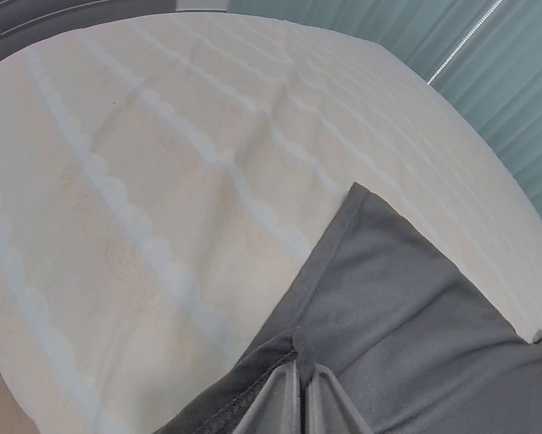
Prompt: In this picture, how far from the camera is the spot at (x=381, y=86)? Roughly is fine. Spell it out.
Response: four hundred sixty-five millimetres

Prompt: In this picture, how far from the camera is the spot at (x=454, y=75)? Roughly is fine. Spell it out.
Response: one thousand four millimetres

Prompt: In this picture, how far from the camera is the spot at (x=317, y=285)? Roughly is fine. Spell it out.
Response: one hundred forty-four millimetres

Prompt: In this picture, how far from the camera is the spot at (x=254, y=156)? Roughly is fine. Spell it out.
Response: one hundred ninety-seven millimetres

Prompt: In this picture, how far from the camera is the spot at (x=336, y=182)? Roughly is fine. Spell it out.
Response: two hundred thirteen millimetres

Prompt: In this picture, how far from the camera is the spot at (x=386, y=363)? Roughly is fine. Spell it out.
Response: one hundred sixteen millimetres

